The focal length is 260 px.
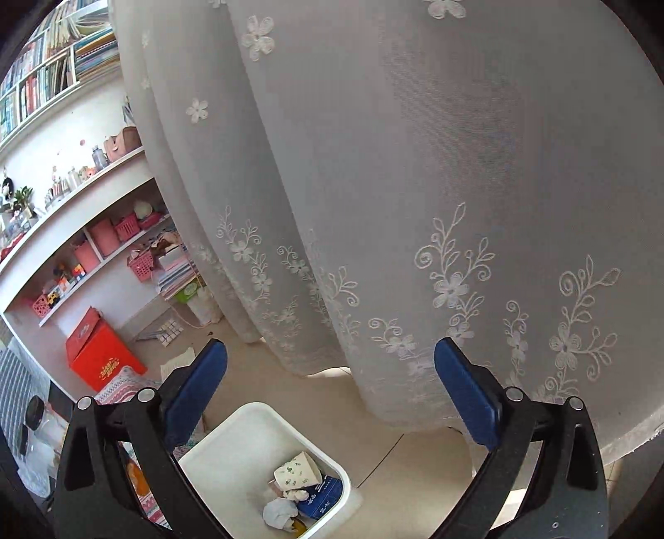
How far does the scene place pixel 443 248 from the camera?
0.192m

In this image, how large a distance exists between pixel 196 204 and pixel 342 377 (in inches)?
21.06

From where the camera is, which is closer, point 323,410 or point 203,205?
point 203,205

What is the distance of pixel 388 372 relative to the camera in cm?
29.1

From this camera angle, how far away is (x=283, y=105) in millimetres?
155

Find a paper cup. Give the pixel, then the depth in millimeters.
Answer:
[296, 472], 388 millimeters

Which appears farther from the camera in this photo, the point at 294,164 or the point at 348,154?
the point at 294,164

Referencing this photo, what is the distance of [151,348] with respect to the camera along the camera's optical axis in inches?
36.36

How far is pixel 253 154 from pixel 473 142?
281 millimetres

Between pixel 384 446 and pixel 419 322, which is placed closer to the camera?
pixel 419 322

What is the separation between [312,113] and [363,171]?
0.179 ft

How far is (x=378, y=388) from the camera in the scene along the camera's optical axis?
322mm

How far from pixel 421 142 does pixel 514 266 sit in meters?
0.129

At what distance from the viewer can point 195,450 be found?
0.285 meters

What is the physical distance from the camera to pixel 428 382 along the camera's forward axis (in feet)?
0.999

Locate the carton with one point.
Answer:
(321,499)

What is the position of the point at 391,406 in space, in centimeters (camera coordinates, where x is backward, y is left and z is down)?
(-34.9, -9.2, 21.2)

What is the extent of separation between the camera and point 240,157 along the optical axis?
0.320m

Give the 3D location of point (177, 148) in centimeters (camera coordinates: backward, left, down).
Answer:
(-32.0, 24.9, -19.6)
